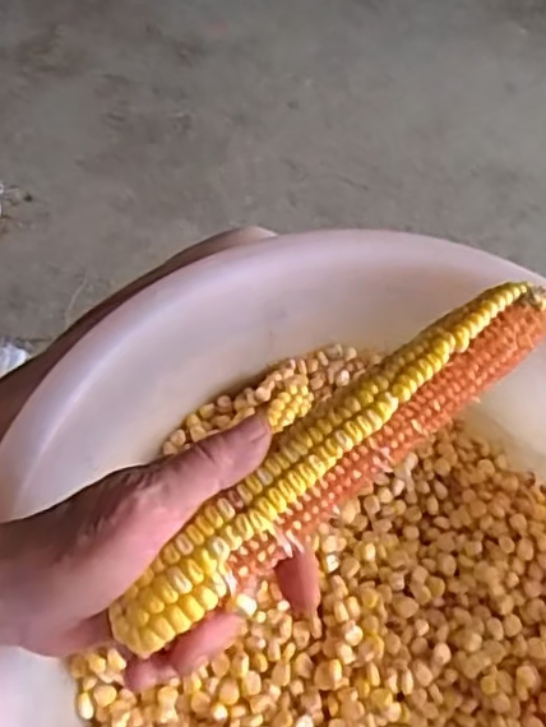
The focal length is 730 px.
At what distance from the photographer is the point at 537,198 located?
3.079 ft

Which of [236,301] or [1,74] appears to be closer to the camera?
[236,301]

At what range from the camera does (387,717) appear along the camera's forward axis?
40.3 cm

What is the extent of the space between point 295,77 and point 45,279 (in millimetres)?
471

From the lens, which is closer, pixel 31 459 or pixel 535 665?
pixel 31 459

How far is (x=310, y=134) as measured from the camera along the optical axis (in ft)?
3.221

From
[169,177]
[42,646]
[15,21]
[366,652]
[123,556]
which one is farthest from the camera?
[15,21]

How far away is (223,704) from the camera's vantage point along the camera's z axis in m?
0.402

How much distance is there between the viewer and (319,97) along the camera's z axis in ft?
3.396

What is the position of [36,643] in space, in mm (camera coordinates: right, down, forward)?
(-87, 99, 303)

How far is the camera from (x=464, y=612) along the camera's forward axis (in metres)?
0.432

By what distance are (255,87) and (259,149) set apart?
0.106m

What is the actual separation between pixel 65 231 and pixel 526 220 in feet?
1.920

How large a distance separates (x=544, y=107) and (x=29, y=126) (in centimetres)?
74.8

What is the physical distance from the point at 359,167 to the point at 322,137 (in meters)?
0.075

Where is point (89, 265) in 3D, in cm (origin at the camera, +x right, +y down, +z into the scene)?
(-21.6, -12.2, 87.5)

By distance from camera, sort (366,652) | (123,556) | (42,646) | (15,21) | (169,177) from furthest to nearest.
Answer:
1. (15,21)
2. (169,177)
3. (366,652)
4. (42,646)
5. (123,556)

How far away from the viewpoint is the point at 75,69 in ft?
3.430

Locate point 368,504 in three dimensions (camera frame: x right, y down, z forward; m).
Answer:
(0.058, 0.079, 0.460)

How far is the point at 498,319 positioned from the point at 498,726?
217 mm

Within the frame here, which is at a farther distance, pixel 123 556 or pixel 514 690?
pixel 514 690

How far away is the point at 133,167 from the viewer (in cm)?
96.6

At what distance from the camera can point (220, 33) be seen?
1.077 m
